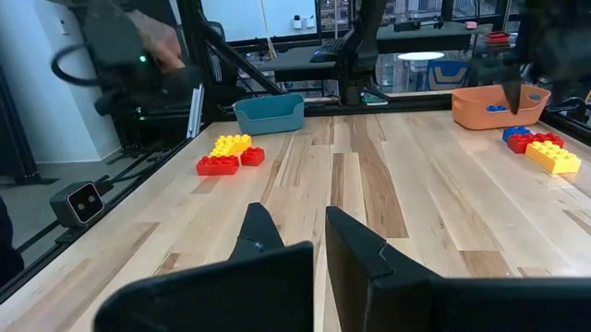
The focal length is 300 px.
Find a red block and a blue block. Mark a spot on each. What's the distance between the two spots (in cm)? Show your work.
Red block: at (253, 156), depth ~ 51.7 cm
Blue block: at (520, 129), depth ~ 50.9 cm
Difference in the image plane ~ 45.9 cm
Depth difference = 51.7 - 50.9 = 0.8 cm
Straight-line distance = sqrt(difference in the image plane**2 + depth difference**2) = sqrt(45.9**2 + 0.8**2) = 45.9 cm
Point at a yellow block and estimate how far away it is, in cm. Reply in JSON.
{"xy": [557, 160], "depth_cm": 40.9}
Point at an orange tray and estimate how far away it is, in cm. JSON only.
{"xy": [466, 106], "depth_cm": 56.5}
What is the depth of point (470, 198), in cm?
37.9
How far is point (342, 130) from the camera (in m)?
0.64
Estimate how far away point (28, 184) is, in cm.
260.9
